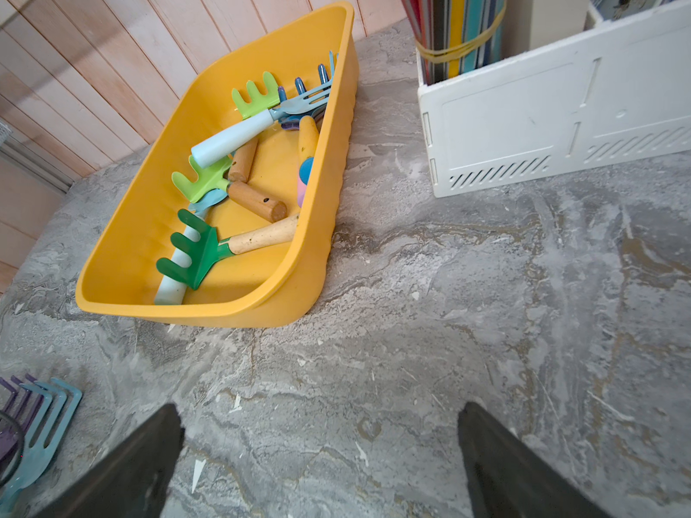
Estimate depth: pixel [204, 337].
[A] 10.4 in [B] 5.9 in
A
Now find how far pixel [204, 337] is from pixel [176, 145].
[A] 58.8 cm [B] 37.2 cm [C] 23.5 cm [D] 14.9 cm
C
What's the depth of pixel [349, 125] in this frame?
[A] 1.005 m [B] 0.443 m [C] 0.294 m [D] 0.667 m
C
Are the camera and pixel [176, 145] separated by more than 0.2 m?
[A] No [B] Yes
B
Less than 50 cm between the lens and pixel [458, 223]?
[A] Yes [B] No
A
